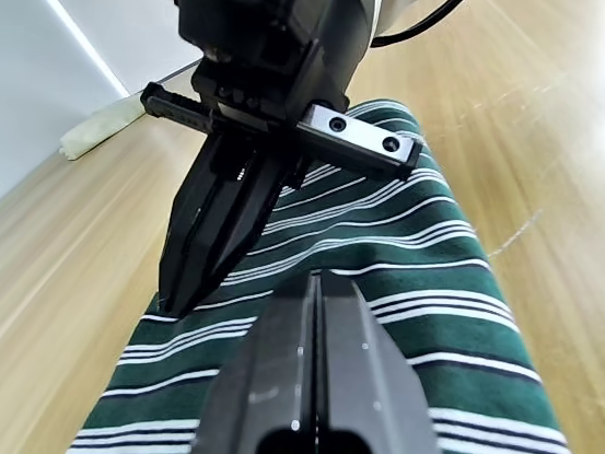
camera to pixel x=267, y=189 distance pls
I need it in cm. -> ~14.2cm
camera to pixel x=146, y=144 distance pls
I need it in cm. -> ~49.0cm
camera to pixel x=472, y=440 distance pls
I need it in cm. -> ~6.2cm
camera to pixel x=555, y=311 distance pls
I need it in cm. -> ~11.0cm
